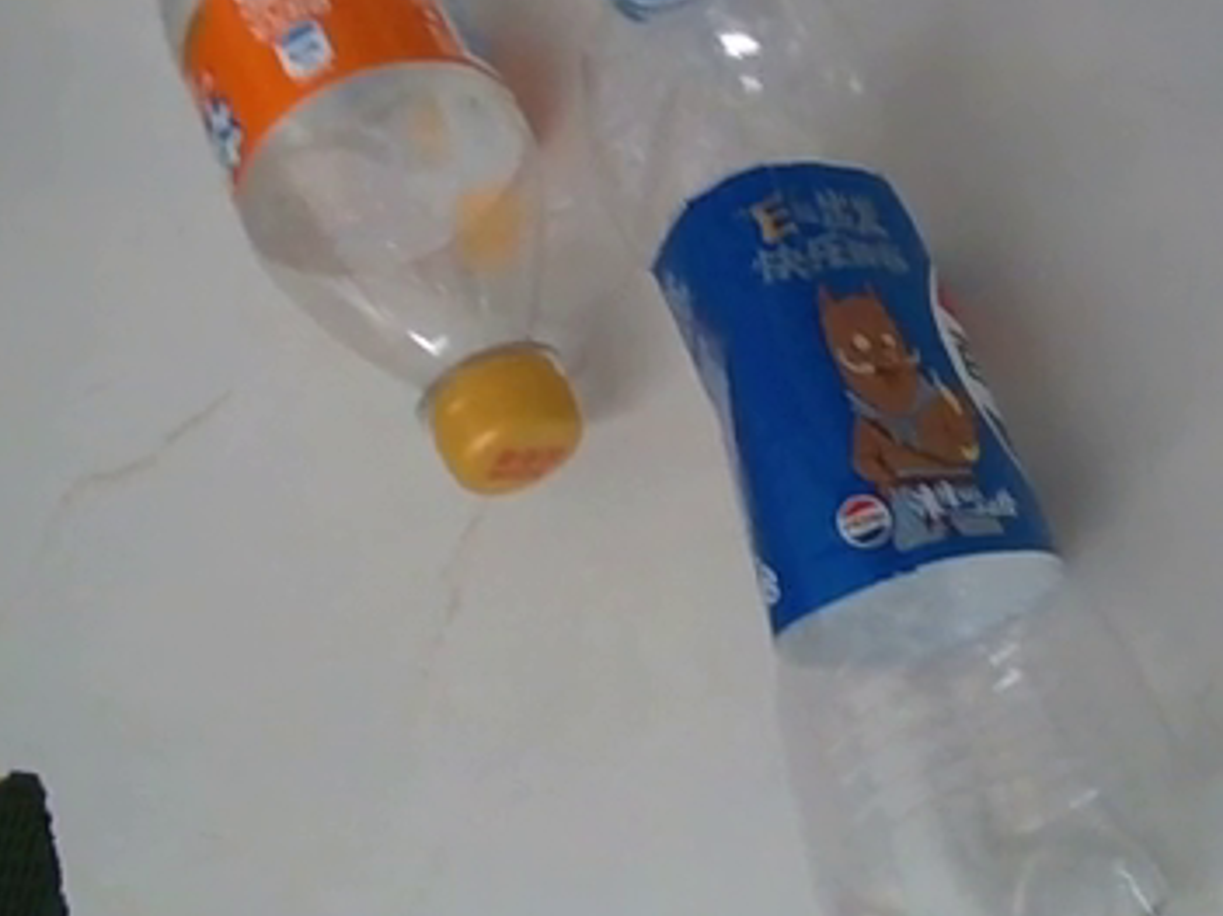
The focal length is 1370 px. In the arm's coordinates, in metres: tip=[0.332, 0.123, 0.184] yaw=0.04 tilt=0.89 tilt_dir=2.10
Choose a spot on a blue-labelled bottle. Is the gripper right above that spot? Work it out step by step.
Blue-labelled bottle: pixel (980, 868)
Where the gripper would land: (1173, 805)
Offset right in the image ≈ -0.021 m
Offset up in the image ≈ -0.009 m
Image right, in the arm's axes = (cos(yaw), sin(yaw)) = (cos(0.04), sin(0.04)) = (0.999, 0.040)
Image up, in the arm's axes = (-sin(yaw), cos(yaw)) = (-0.040, 0.999)
Move = offset right * image right + offset up * image up = -0.021 * (0.999, 0.040) + (-0.009) * (-0.040, 0.999) = (-0.021, -0.010) m
Target = tip + move = (0.332, 0.123) + (-0.021, -0.010) = (0.311, 0.113) m
Distance to move = sqrt((-0.021)^2 + (-0.010)^2) = 0.023 m
Lined up (within 0.02 m)? 0.023 >= 0.02, so no
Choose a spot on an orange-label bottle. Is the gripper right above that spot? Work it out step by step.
Orange-label bottle: pixel (325, 5)
Where the gripper would land: (1173, 805)
Offset right in the image ≈ -0.159 m
Offset up in the image ≈ 0.168 m
Image right, in the arm's axes = (cos(yaw), sin(yaw)) = (cos(0.04), sin(0.04)) = (0.999, 0.040)
Image up, in the arm's axes = (-sin(yaw), cos(yaw)) = (-0.040, 0.999)
Move = offset right * image right + offset up * image up = -0.159 * (0.999, 0.040) + 0.168 * (-0.040, 0.999) = (-0.166, 0.161) m
Target = tip + move = (0.332, 0.123) + (-0.166, 0.161) = (0.166, 0.284) m
Distance to move = sqrt((-0.166)^2 + 0.161^2) = 0.231 m
Lined up (within 0.02 m)? 0.231 >= 0.02, so no
